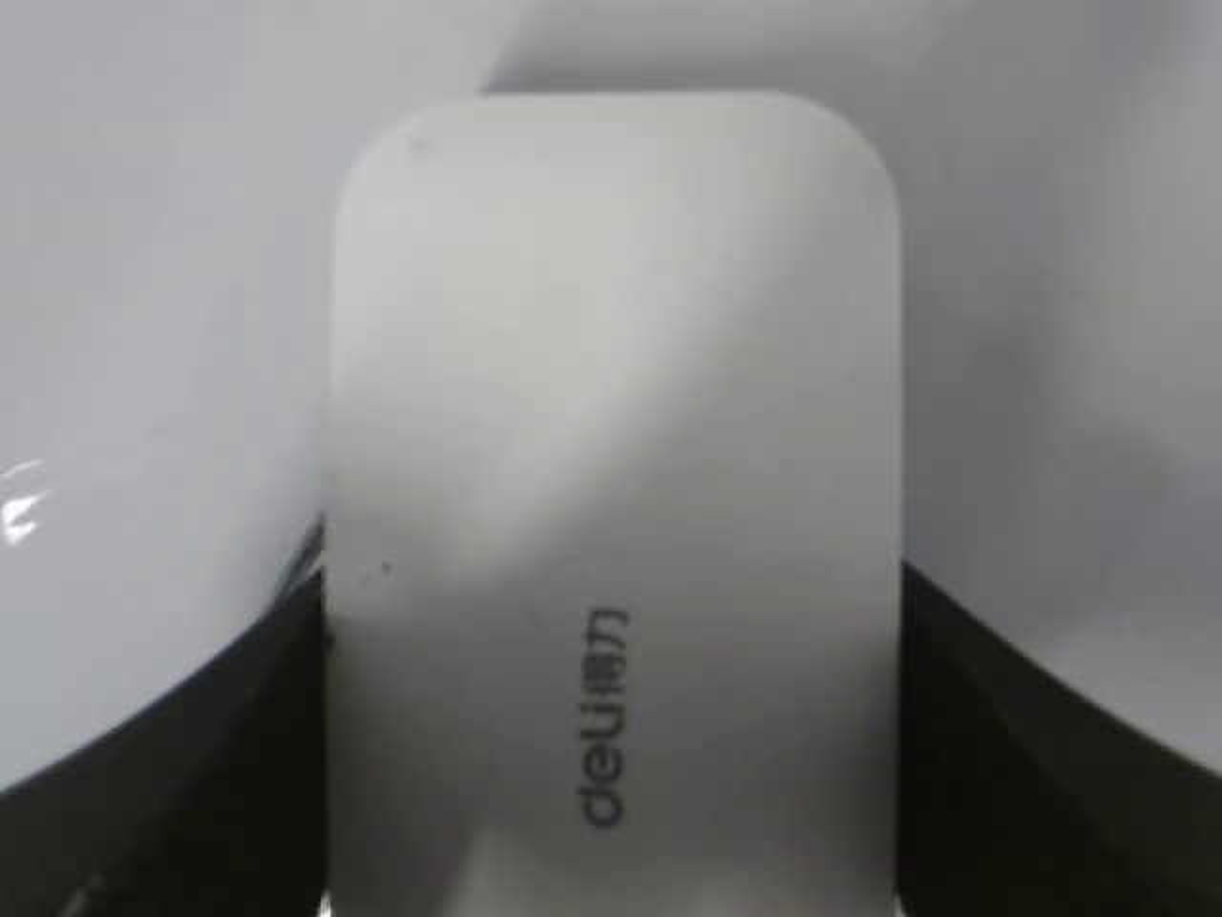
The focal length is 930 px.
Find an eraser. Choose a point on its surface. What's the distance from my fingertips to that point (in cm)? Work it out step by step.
Where the fingertips would meet: pixel (606, 620), depth ≈ 12.1 cm
Eraser: pixel (611, 480), depth ≈ 9.7 cm
Ahead = object depth - fingertip depth = 9.7 - 12.1 = -2.4 cm
Right of the fingertips ≈ 0.1 cm
Down from the fingertips ≈ -2.0 cm
Total distance = sqrt(ahead^2 + right^2 + down^2) = sqrt((-2.4)^2 + 0.1^2 + (-2.0)^2) = 3.1 cm
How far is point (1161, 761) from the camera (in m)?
0.074
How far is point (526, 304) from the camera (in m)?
0.098
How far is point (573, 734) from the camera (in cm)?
9.7
